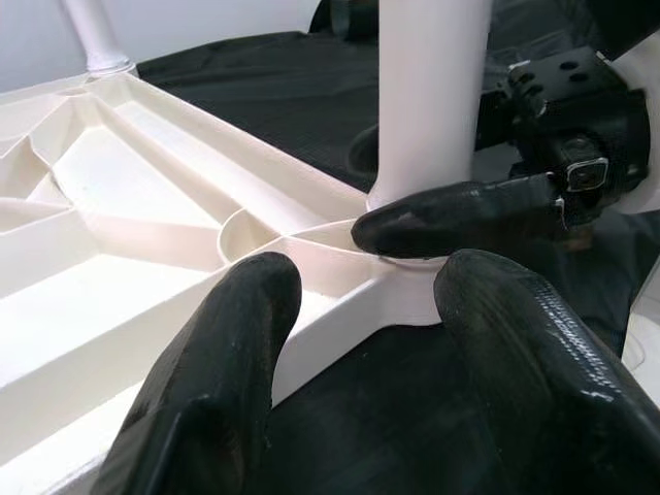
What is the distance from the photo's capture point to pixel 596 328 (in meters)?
0.185

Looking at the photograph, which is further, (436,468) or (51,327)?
(51,327)

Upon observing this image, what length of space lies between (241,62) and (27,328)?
42.6 centimetres

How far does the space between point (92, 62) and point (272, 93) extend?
0.188m

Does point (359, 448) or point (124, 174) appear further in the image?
point (124, 174)

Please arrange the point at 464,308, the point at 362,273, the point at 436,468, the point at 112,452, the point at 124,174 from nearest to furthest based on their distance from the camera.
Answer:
the point at 112,452 < the point at 464,308 < the point at 436,468 < the point at 362,273 < the point at 124,174

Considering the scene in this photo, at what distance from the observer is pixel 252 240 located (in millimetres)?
215

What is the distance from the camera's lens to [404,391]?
160 millimetres

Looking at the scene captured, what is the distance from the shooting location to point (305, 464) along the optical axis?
5.55 inches

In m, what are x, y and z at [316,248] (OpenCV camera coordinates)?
(-0.008, 0.000, 0.175)

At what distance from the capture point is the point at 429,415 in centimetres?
15.2

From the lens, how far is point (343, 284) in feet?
0.584

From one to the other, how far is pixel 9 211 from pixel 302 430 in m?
0.223

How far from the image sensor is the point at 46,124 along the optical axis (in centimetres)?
33.8

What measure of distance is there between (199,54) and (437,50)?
0.502 m

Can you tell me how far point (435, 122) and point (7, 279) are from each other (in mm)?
226

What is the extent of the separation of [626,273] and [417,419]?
0.136 metres

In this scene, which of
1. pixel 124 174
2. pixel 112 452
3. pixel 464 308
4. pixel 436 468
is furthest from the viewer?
pixel 124 174

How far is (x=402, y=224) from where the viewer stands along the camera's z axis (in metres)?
0.142

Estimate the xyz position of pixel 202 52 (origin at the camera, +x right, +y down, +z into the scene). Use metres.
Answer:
(-0.174, -0.258, 0.543)

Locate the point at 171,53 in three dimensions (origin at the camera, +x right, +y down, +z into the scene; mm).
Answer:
(-211, -252, 533)

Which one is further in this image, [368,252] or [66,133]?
[66,133]

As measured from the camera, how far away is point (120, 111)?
1.274 feet
